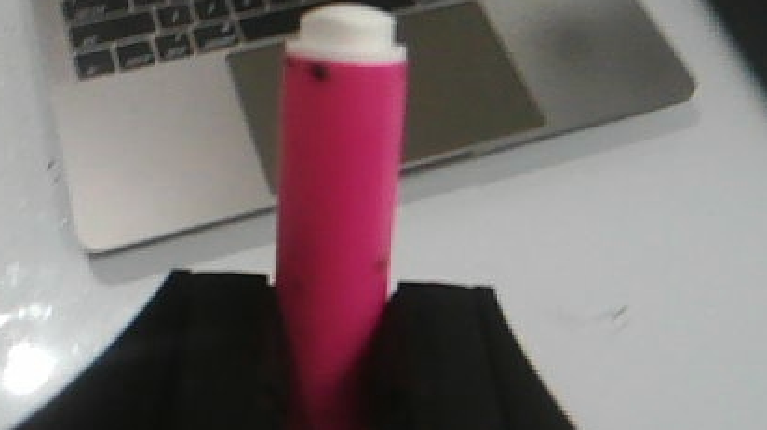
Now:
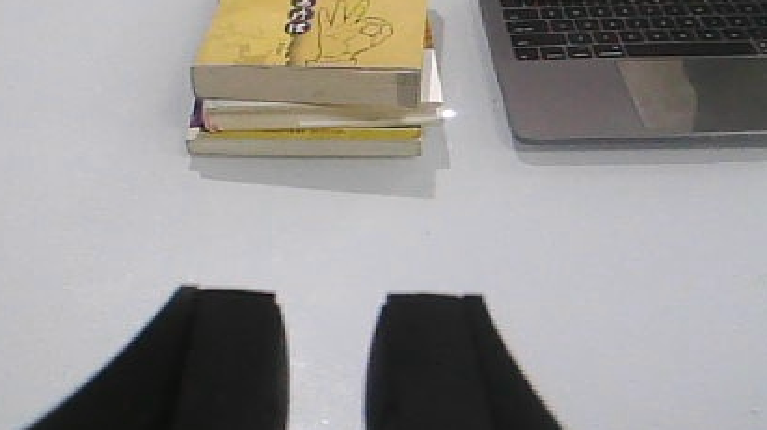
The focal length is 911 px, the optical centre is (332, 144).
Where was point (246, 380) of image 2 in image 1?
on the gripper
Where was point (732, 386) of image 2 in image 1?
out of view
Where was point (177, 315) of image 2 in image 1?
on the gripper
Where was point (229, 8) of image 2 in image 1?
out of view
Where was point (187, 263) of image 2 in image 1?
out of view
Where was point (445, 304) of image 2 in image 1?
on the gripper
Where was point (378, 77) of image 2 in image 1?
out of view
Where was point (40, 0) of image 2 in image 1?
out of view
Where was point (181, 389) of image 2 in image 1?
on the gripper
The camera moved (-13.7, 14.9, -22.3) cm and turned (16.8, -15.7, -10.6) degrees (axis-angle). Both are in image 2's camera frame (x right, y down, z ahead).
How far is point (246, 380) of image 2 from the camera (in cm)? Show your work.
Same point in image 1: it moves with the camera, so can't triangulate
Depth by eye ~ 9.5 cm
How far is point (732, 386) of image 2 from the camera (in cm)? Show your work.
Same point in image 1: out of view, so can't triangulate
Depth by eye ~ 45.4 cm
